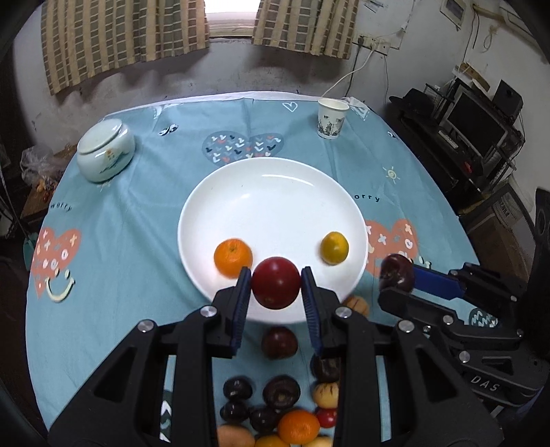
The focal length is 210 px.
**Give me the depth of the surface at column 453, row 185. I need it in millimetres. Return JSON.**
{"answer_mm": 715}

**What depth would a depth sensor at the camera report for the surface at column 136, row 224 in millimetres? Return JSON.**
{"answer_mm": 269}

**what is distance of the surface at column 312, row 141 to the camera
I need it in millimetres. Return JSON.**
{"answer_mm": 440}

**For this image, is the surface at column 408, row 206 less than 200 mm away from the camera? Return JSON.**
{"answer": false}

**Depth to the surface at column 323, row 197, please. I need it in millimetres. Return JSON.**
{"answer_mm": 331}

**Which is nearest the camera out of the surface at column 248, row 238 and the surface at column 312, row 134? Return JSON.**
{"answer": "surface at column 248, row 238"}

